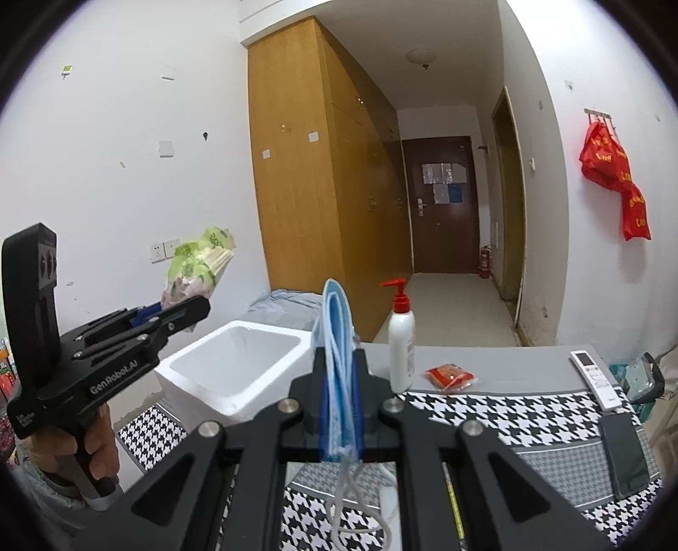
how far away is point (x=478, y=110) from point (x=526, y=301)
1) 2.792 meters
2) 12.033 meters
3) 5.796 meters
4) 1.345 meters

1) 2.792 meters

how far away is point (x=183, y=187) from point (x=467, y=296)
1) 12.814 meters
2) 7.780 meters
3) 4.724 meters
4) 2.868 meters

4) 2.868 meters

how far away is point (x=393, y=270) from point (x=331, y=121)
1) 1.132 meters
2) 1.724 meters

2) 1.724 meters

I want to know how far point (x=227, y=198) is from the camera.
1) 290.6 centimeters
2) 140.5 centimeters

2) 140.5 centimeters

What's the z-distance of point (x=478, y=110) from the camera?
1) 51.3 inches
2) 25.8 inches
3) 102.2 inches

3) 102.2 inches

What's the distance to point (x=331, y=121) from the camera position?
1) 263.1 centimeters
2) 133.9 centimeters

2) 133.9 centimeters

